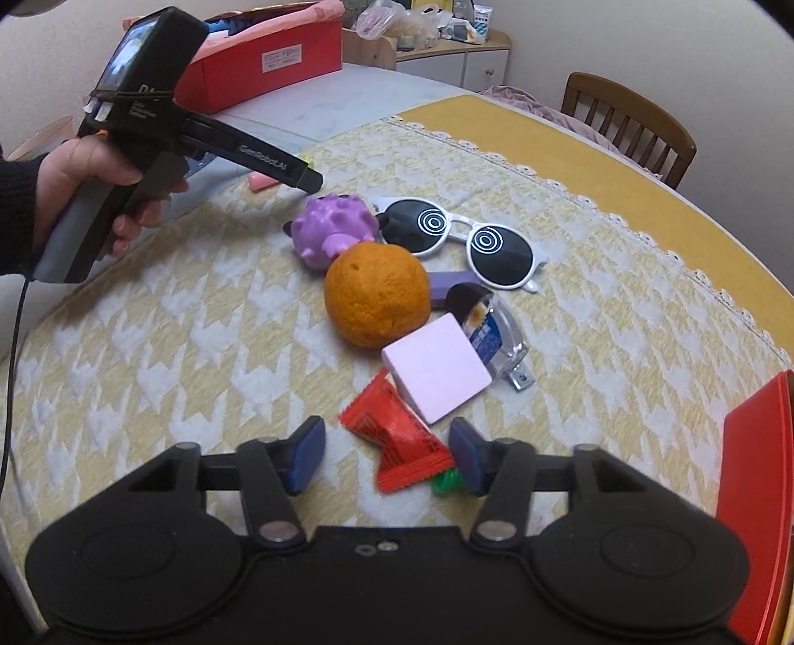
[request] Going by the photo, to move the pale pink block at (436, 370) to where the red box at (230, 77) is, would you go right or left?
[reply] Left.
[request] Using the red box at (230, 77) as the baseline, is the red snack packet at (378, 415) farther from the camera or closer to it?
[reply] Closer.
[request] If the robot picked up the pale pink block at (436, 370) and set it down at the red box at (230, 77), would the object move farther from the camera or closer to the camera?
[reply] Farther.
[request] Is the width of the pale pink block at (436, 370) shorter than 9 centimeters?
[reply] Yep.
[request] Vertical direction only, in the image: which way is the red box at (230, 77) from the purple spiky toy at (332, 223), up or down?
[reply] Up.
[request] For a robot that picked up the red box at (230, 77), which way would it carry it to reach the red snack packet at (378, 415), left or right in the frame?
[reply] Right.
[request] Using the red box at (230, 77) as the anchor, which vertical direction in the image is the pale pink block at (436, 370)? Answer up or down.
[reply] Down.
